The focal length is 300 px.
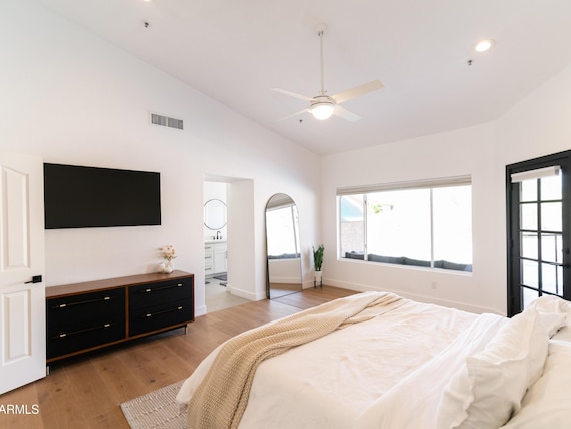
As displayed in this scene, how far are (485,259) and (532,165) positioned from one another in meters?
1.48

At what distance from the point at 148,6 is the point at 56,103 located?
58.6 inches

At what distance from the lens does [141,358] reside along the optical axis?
10.4ft

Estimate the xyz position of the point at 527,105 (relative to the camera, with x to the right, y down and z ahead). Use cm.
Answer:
(286, -128, 352)

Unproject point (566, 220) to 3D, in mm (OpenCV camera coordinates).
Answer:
(2821, 61, 2988)

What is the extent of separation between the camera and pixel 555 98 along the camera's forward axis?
10.2ft

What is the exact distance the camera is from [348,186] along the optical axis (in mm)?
5954

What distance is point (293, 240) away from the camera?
5874 mm

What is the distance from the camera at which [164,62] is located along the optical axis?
13.1 ft

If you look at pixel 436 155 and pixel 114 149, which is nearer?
pixel 114 149

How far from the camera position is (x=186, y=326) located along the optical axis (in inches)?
153

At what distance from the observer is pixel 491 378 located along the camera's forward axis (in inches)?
38.3

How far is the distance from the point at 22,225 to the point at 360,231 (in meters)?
5.06

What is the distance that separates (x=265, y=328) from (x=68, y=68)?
3.67 meters

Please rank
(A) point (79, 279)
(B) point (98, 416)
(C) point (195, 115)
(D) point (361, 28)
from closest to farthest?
(B) point (98, 416) → (D) point (361, 28) → (A) point (79, 279) → (C) point (195, 115)

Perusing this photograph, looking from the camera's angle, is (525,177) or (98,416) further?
(525,177)

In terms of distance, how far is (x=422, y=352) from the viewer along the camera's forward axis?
5.76 feet

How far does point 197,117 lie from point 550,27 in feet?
13.4

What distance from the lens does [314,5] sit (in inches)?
105

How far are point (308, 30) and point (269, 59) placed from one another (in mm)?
686

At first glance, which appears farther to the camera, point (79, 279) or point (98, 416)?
point (79, 279)

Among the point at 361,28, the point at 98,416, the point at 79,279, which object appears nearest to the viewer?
the point at 98,416

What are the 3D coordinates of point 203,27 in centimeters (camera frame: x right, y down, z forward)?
(-88, -199, 321)
